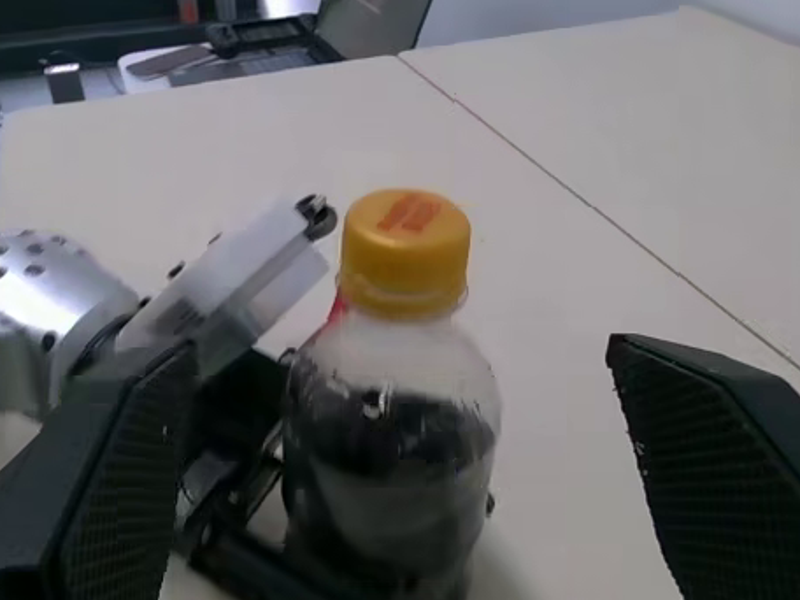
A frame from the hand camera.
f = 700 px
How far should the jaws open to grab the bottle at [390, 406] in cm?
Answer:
5.7 cm
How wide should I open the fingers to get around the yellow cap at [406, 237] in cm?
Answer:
2.9 cm
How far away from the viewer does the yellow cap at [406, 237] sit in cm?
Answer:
15.5 cm
